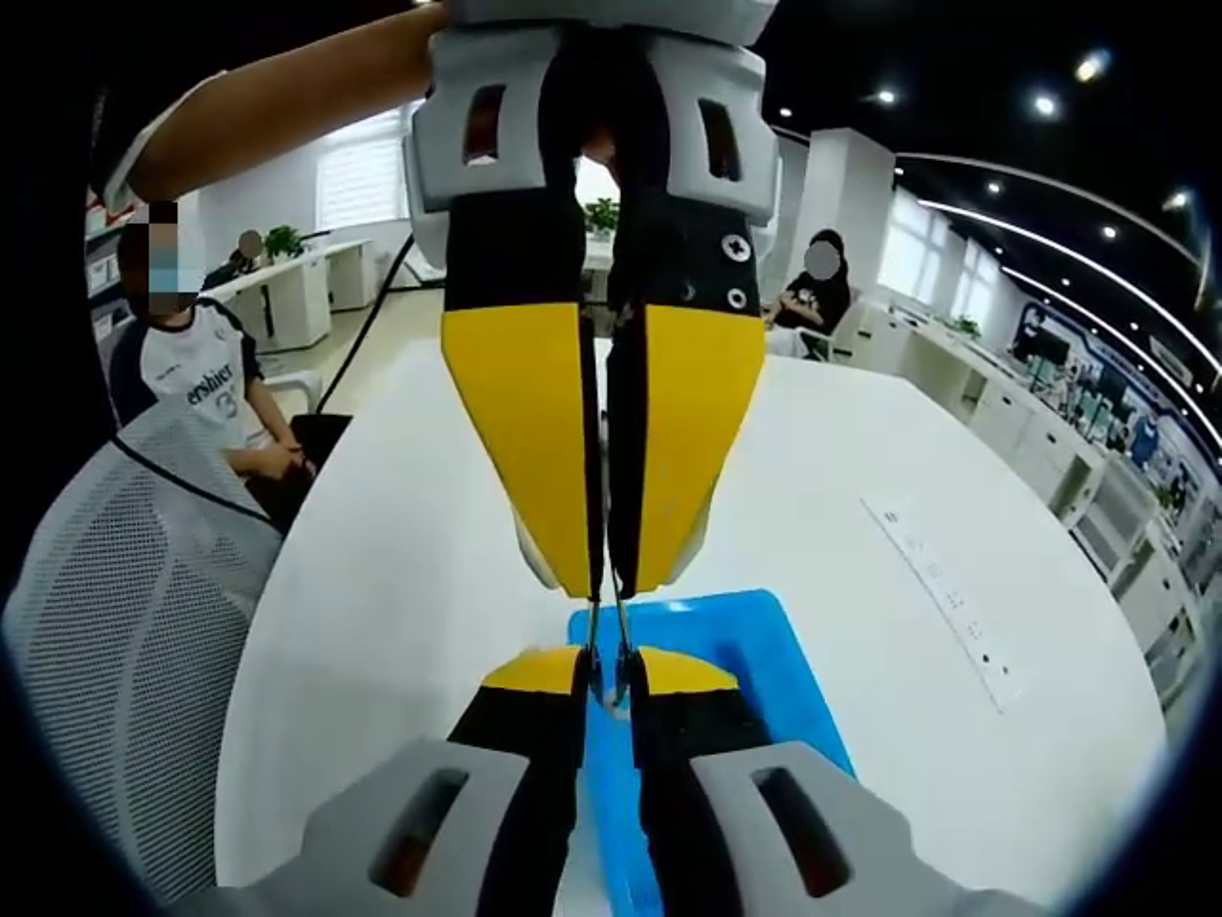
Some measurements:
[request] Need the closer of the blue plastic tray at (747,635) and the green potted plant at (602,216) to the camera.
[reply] blue plastic tray
